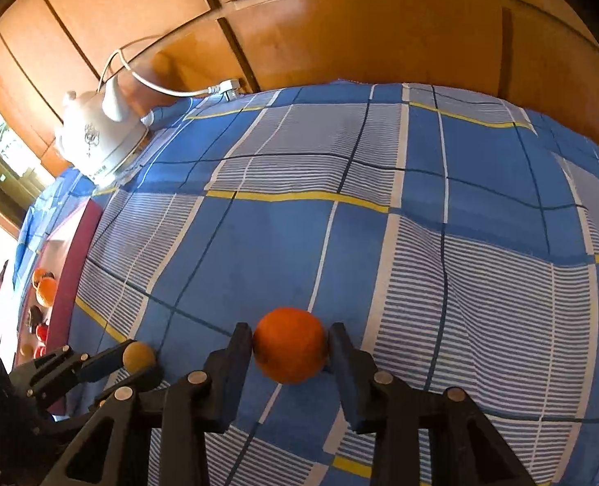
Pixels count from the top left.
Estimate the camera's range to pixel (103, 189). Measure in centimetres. Somewhere near 34.4cm.
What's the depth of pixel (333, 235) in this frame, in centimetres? It's roughly 15.8cm from the lens.
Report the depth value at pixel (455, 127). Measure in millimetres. Roughly 192mm from the viewpoint.
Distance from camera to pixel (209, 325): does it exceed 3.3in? Yes
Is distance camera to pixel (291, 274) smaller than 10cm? No
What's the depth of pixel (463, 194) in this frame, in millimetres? It's 154mm away.
